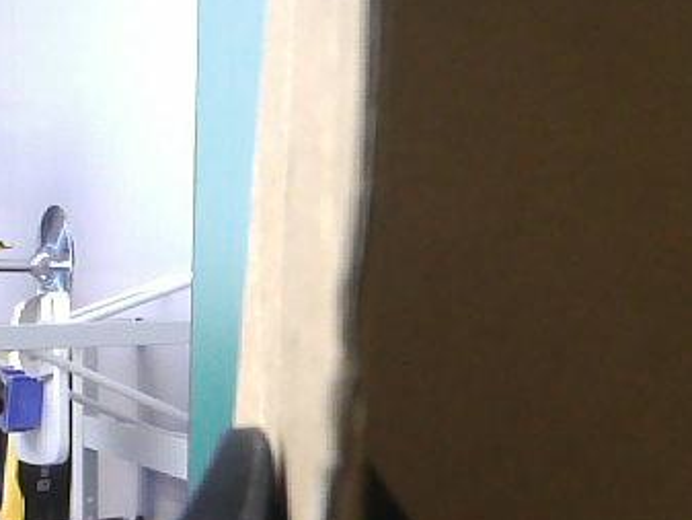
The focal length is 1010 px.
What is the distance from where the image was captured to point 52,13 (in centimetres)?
365.2

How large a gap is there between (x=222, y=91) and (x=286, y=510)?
0.52 metres

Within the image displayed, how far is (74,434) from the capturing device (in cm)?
277.6

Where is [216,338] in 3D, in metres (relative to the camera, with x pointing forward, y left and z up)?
(0.600, 0.077, -0.046)

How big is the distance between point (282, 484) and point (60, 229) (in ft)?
11.60

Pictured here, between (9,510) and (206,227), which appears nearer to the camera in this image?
(206,227)

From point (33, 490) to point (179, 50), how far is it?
57.50 inches

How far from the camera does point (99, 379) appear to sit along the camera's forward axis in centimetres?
227.5

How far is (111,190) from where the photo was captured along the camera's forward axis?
10.237 ft

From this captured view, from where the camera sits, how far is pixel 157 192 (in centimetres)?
281.1

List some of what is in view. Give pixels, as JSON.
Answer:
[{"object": "board", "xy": [617, 247]}]

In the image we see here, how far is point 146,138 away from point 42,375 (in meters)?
0.86

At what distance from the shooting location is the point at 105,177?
3.16 m

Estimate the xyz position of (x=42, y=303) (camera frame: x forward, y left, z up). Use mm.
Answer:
(2297, 697, -99)

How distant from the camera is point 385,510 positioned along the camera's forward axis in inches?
3.79

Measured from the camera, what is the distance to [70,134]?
11.316 ft
